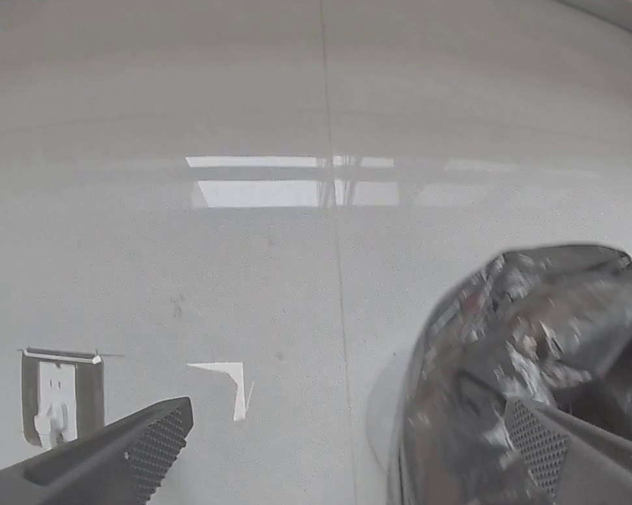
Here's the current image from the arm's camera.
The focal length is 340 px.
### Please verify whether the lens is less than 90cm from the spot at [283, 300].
Yes

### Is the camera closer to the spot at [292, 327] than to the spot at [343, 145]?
Yes

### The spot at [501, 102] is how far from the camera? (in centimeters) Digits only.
48.6

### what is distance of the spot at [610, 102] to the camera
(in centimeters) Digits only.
53.0

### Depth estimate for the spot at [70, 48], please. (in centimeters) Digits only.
44.3

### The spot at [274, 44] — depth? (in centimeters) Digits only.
47.1

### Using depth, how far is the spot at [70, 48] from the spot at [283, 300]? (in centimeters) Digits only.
55.6

